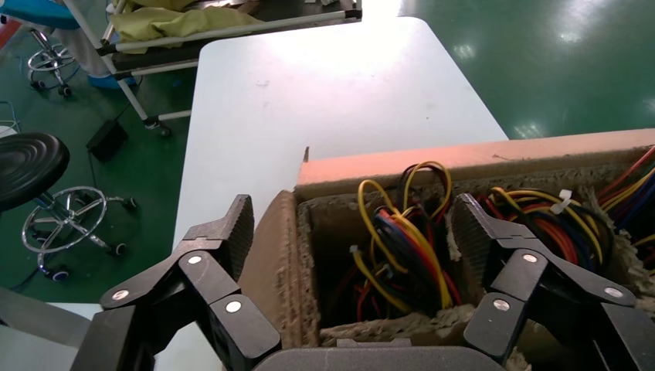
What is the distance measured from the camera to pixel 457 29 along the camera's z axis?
2238 millimetres

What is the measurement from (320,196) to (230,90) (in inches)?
23.60

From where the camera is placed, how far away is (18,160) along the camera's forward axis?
1108 mm

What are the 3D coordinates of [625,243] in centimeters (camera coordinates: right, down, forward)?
(17.2, 3.2, 19.4)

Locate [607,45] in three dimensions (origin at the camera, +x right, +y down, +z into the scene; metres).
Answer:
(1.690, -0.869, 2.032)

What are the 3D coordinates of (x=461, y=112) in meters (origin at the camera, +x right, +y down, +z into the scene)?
(0.251, -0.146, 0.642)

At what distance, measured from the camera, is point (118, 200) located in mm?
1519

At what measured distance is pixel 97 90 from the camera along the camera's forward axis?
214.9 centimetres

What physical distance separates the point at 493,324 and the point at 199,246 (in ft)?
0.289

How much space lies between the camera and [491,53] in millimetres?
2059

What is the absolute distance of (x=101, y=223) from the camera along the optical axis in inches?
59.93

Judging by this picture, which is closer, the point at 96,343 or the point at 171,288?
the point at 96,343

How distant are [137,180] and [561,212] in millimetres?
1833

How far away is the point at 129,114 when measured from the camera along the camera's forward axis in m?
1.976

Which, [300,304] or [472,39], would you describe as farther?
[472,39]

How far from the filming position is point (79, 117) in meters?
1.998

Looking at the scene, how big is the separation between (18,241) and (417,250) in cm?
197.3

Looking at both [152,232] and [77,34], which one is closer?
[152,232]

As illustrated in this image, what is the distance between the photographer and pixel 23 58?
243.3 cm

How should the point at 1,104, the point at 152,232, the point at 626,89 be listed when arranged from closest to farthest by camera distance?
the point at 152,232, the point at 626,89, the point at 1,104

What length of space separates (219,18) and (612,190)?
1517 mm

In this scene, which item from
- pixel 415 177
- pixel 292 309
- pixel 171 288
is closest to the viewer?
pixel 171 288

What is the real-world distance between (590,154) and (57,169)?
1383 millimetres
